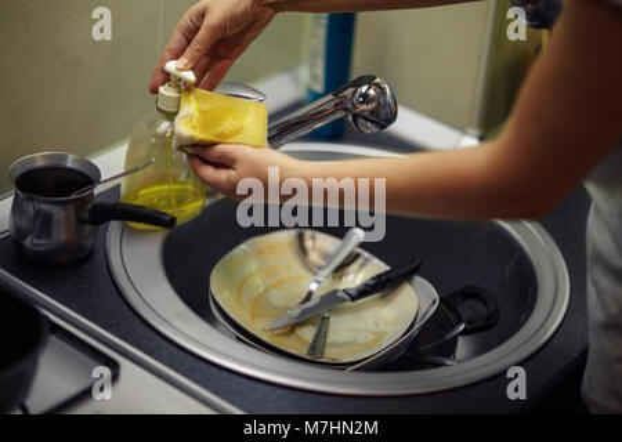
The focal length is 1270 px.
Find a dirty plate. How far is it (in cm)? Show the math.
Pixel: (288, 282)
Opposite edges: (213, 271), (407, 329)
Span in the image = √((407 - 213)² + (329 - 271)²) = 202 px
Actual span ≈ 22.7 cm
Depth = focal length · actual span / span in the image = 1270 · 22.7 / 202 = 142.7 cm
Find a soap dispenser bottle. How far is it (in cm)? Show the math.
Pixel: (167, 160)
Opposite edges: (154, 228), (169, 62)
Span in the image = √((169 - 154)² + (228 - 62)²) = 167 px
Actual span ≈ 18.4 cm
Depth = focal length · actual span / span in the image = 1270 · 18.4 / 167 = 139.9 cm
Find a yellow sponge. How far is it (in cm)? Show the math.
Pixel: (220, 120)
Opposite edges: (177, 115), (267, 125)
Span in the image = √((267 - 177)² + (125 - 115)²) = 91 px
Actual span ≈ 8.8 cm
Depth = focal length · actual span / span in the image = 1270 · 8.8 / 91 = 122.8 cm
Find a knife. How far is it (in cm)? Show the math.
Pixel: (347, 294)
Opposite edges: (266, 329), (420, 265)
Span in the image = √((420 - 266)² + (329 - 265)²) = 167 px
Actual span ≈ 18.5 cm
Depth = focal length · actual span / span in the image = 1270 · 18.5 / 167 = 140.7 cm
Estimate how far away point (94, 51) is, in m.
1.408
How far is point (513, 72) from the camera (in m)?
1.565
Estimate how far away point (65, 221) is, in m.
1.289
